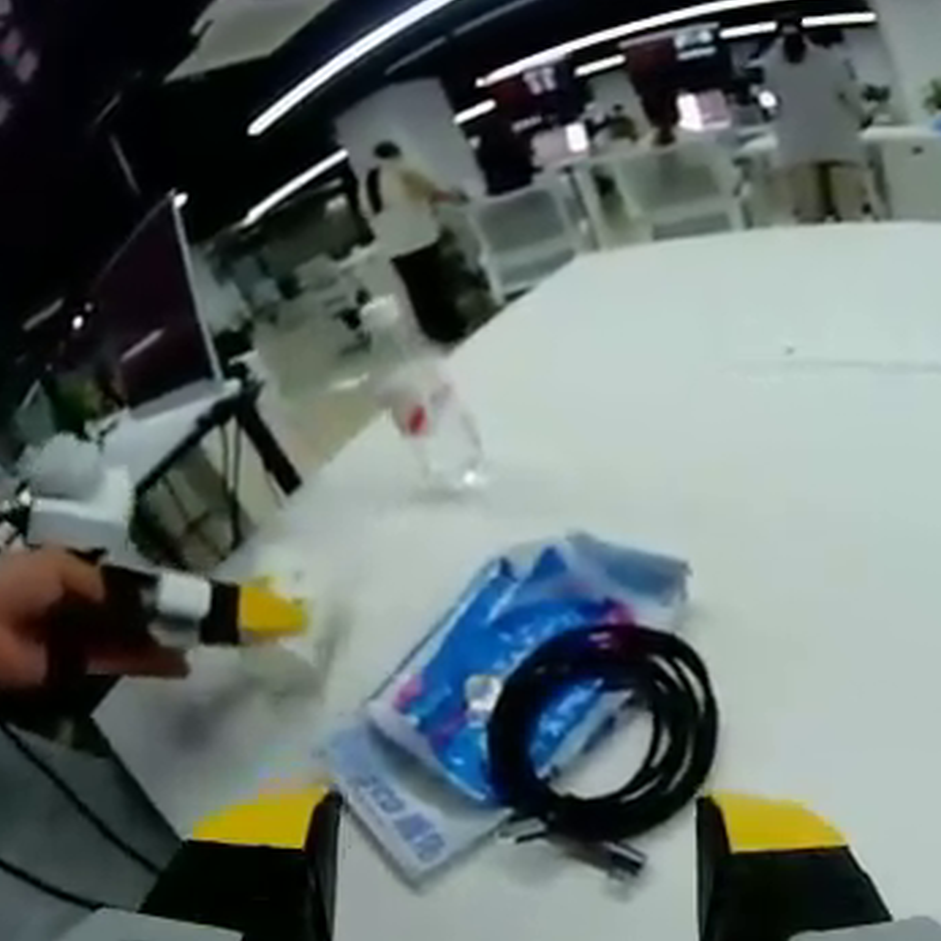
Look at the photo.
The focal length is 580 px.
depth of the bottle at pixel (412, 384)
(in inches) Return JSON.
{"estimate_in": 17.7}
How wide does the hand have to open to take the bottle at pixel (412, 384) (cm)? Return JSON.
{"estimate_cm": 5.6}
